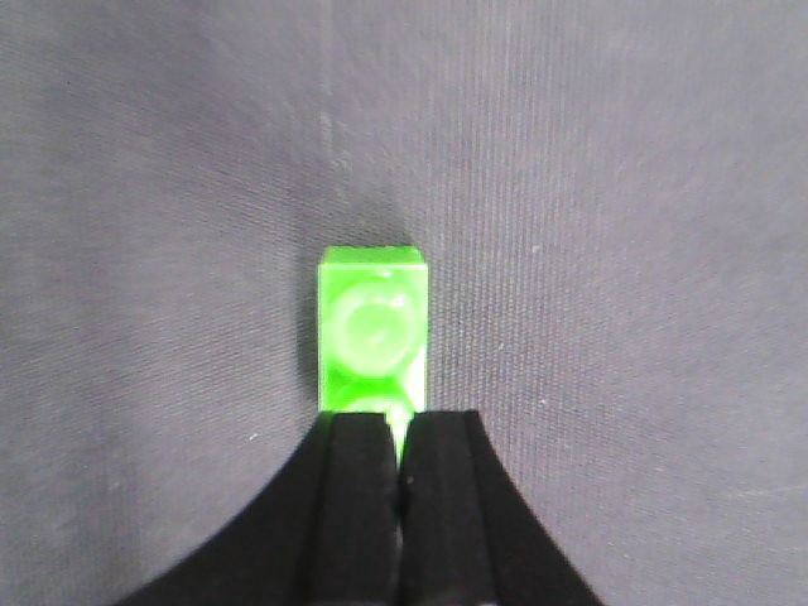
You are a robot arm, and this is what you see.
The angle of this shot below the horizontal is 76 degrees.
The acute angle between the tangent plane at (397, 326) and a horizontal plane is 14 degrees.
